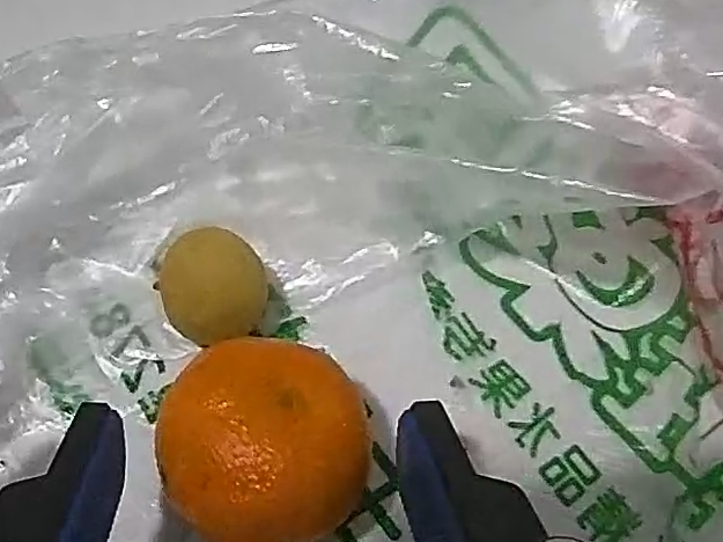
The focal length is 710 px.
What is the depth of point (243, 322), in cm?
15.2
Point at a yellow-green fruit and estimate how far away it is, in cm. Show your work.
Pixel: (214, 285)
Opposite edges: (162, 301), (263, 267)
Size in the image = √((263 - 162)² + (301 - 267)²) = 107 px
Actual size ≈ 2.3 cm
Depth = focal length × actual size / size in the image = 710 × 2.3 / 107 = 15.3 cm
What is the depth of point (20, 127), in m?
0.150
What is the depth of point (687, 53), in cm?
11.7
